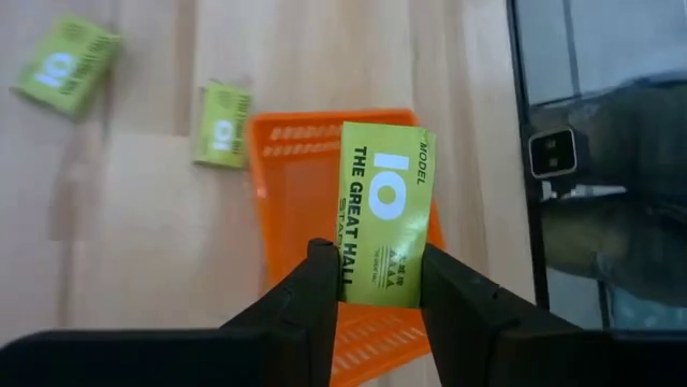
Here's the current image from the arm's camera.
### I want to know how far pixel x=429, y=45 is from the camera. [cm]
Its depth is about 32.7 cm.

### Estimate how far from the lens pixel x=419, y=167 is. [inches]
That's 3.8 in.

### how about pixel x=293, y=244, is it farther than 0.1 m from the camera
Yep

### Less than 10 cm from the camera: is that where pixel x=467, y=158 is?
Nope

